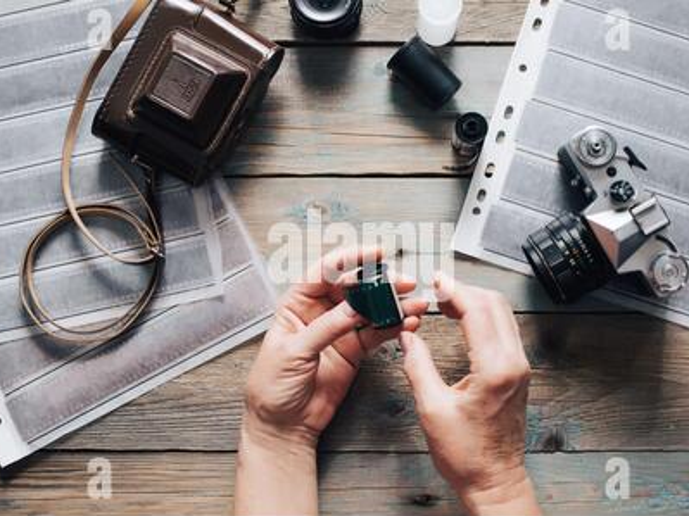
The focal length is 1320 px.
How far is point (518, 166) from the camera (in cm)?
96.7
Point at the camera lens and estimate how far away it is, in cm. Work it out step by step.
Pixel: (567, 259)
Edge pixels: (543, 228), (594, 289)
Apparent span = √((594 - 543)² + (289 - 228)²) = 80 px
True span ≈ 5.5 cm
Distance = focal length × true span / apparent span = 1320 × 5.5 / 80 = 90.8 cm
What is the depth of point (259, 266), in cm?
96.9
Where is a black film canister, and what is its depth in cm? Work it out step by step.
Pixel: (423, 73)
Edge pixels: (399, 49), (451, 97)
Apparent span = √((451 - 399)² + (97 - 49)²) = 71 px
True span ≈ 5.1 cm
Distance = focal length × true span / apparent span = 1320 × 5.1 / 71 = 94.8 cm
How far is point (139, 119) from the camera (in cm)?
92.8
